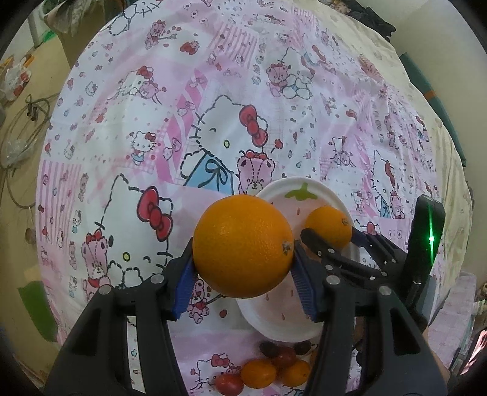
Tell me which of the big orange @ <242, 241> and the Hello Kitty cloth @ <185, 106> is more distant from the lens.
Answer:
The Hello Kitty cloth.
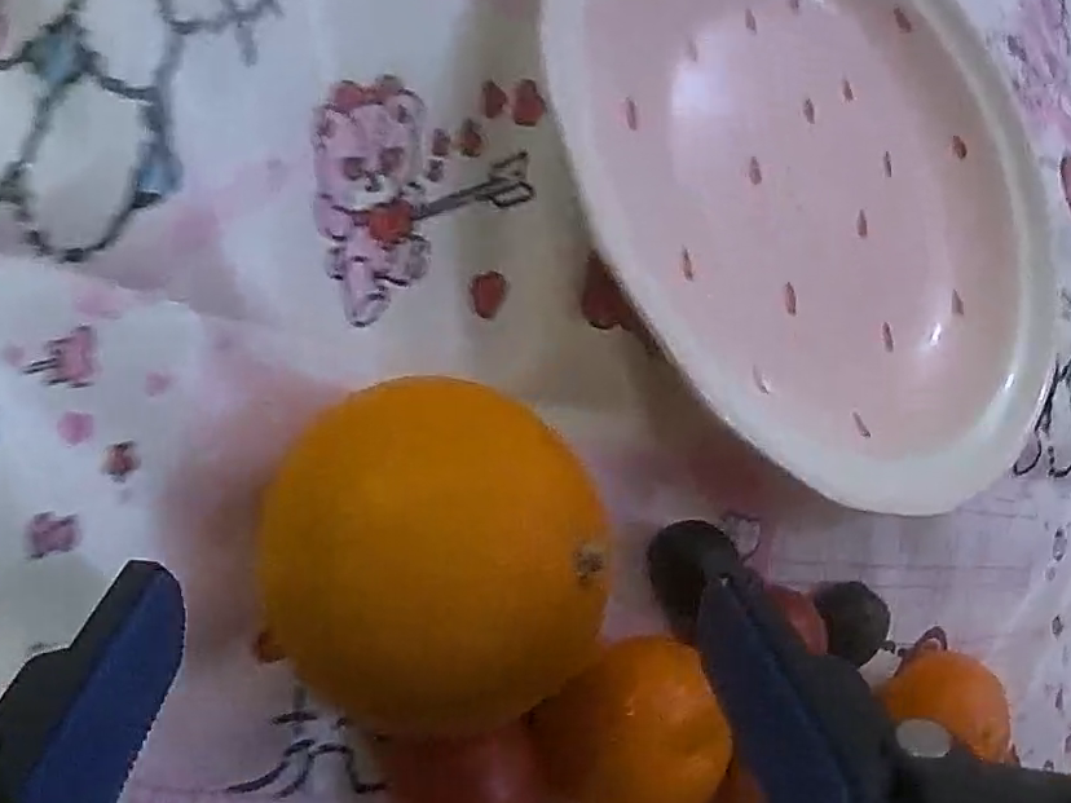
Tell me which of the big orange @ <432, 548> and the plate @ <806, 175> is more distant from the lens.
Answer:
The plate.
